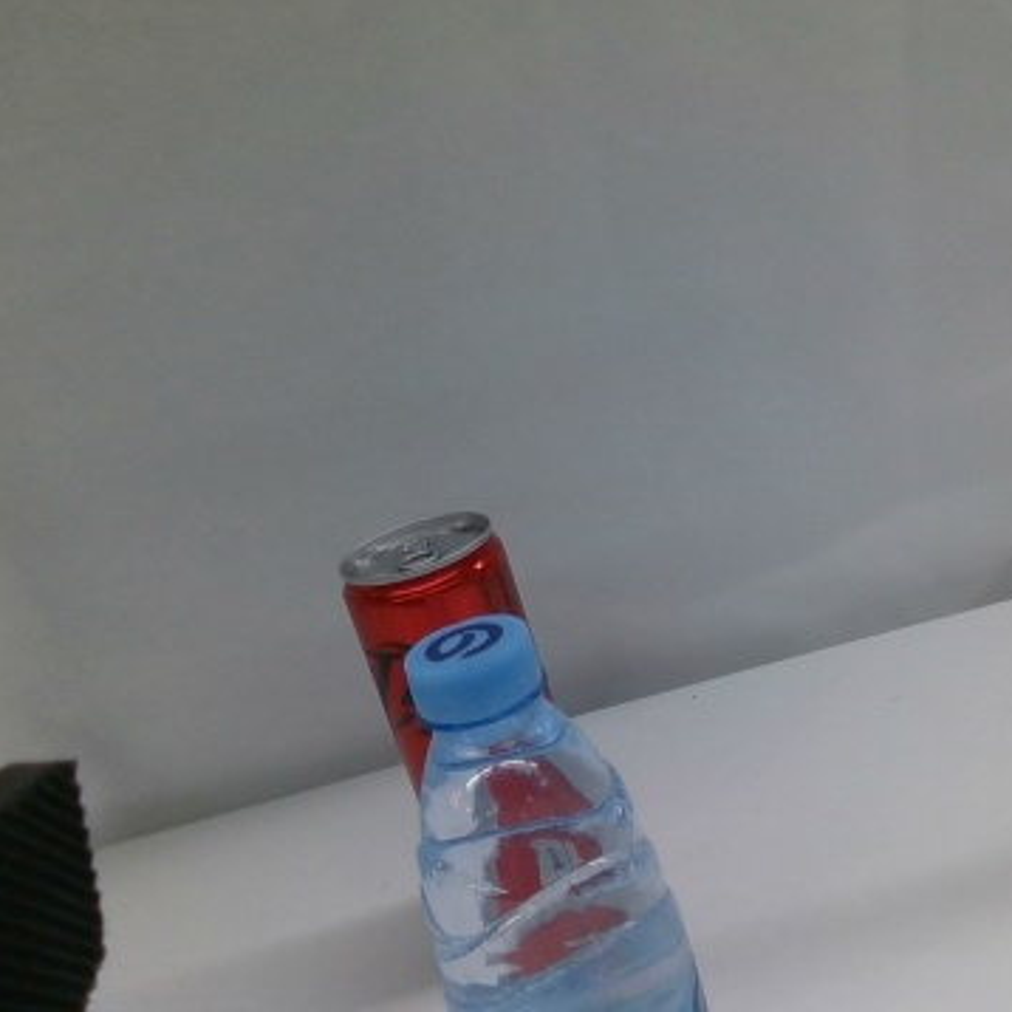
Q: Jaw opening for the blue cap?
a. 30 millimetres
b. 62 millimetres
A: a
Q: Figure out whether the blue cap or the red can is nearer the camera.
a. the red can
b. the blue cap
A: b
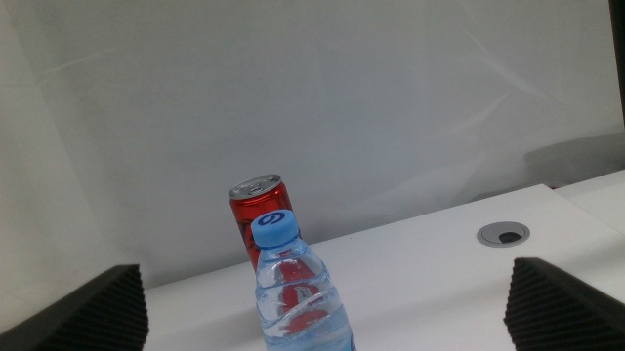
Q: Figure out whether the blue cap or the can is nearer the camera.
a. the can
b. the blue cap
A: b
